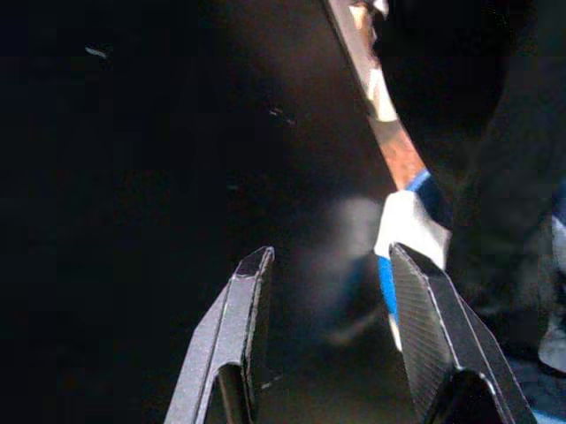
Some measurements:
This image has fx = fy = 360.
- depth of the surface at (428, 382) (cm): 7.6
- farthest of the surface at (265, 253) and the surface at (196, 352): surface at (265, 253)
- the surface at (185, 395) camera range (cm): 6.3
- the surface at (196, 352) → the surface at (506, 382) length (cm): 5.7
- farther item, the surface at (480, 376) vs the surface at (286, 121): surface at (286, 121)
- range the surface at (185, 395) to the surface at (286, 121) (cm): 29.3
- viewer distance to the surface at (506, 382) (cm): 6.3
